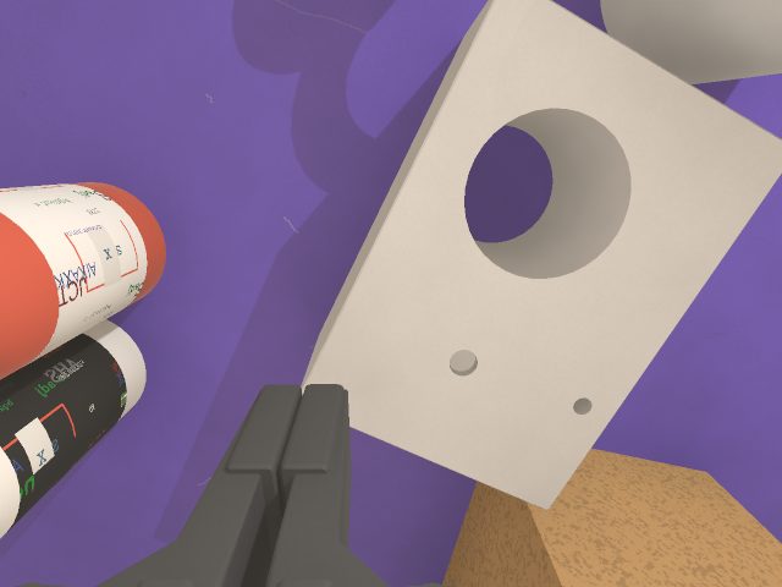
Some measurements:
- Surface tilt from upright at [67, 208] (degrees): 0°
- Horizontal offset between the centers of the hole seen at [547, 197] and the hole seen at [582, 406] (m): 0.060 metres
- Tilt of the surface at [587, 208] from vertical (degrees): 0°
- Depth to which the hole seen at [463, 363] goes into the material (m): 0.003 metres
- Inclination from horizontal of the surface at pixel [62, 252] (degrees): 90°
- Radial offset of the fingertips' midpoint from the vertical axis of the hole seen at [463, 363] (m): 0.038 metres
